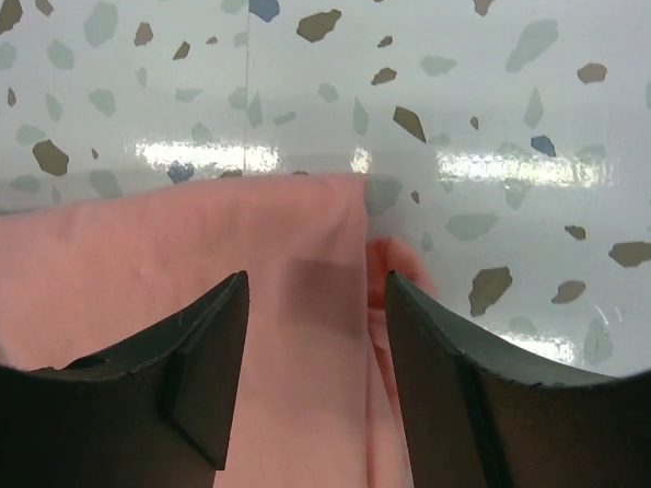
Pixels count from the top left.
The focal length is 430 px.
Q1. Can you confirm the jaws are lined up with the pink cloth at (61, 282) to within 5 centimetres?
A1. no

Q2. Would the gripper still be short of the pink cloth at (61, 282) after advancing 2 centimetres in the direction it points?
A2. no

